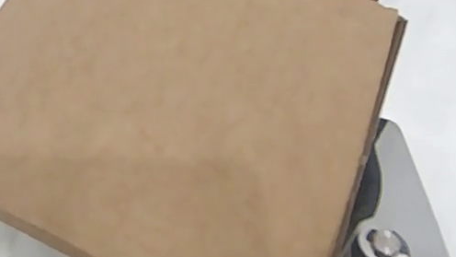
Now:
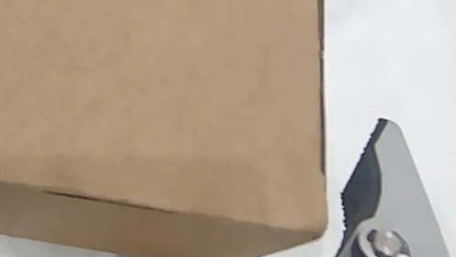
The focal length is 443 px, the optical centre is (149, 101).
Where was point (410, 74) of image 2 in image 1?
[421, 74]
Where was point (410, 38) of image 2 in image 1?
[421, 38]
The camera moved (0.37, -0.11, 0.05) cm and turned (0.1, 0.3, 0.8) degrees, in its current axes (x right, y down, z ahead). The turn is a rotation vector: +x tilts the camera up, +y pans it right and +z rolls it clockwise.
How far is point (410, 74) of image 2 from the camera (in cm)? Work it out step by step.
Same point in image 1: (421, 74)
Lens distortion: too large to triangulate
Estimated depth ≈ 19.3 cm
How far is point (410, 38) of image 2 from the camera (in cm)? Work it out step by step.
Same point in image 1: (421, 38)
Lens distortion: too large to triangulate
Estimated depth ≈ 20.0 cm
